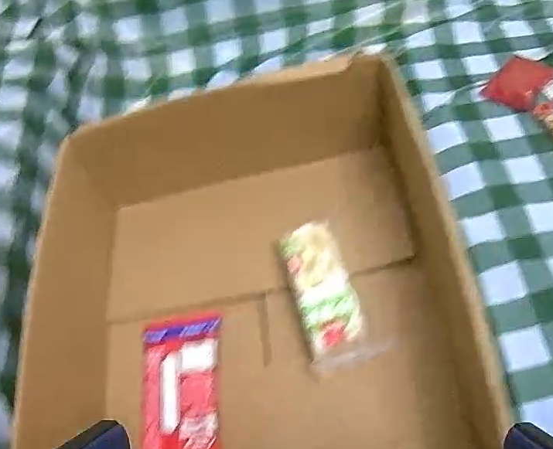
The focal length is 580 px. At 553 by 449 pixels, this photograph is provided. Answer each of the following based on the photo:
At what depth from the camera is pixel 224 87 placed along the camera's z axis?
1.538 ft

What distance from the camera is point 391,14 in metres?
0.66

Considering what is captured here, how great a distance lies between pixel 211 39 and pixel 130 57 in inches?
4.22

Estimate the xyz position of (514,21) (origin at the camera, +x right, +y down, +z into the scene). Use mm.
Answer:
(284, -256, 630)

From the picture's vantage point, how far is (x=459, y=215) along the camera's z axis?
48.8 cm

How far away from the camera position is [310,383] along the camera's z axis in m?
0.40

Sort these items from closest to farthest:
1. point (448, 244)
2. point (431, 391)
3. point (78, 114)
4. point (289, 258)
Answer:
point (448, 244)
point (431, 391)
point (289, 258)
point (78, 114)

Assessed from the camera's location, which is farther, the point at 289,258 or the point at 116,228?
the point at 116,228

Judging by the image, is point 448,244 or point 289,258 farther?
point 289,258

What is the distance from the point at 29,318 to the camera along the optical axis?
36.8cm

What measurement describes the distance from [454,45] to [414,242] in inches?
12.00

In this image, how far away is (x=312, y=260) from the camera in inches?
16.87

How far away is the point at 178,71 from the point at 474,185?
41.2 centimetres

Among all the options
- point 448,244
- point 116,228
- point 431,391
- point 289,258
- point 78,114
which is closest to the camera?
point 448,244

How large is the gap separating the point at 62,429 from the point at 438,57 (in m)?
0.54

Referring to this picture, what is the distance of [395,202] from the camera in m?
0.48

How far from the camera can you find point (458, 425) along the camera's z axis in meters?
0.35

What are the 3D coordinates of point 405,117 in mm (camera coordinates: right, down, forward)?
(92, -79, 403)

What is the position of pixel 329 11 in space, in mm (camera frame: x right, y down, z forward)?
(63, -270, 688)

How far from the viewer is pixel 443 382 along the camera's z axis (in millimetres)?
370

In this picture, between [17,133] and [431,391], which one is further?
[17,133]

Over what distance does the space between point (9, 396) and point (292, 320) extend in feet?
0.78

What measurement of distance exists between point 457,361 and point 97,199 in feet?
1.14
